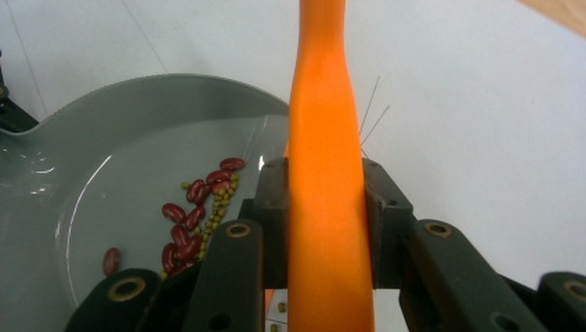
From where the picture was taken, the orange handle at pixel (322, 125) is about 3.8 inches away.
From where the picture was taken, pixel (178, 190) is about 7.5 inches away.
From where the picture was taken, the dustpan at pixel (125, 151) is about 7.8 inches away.
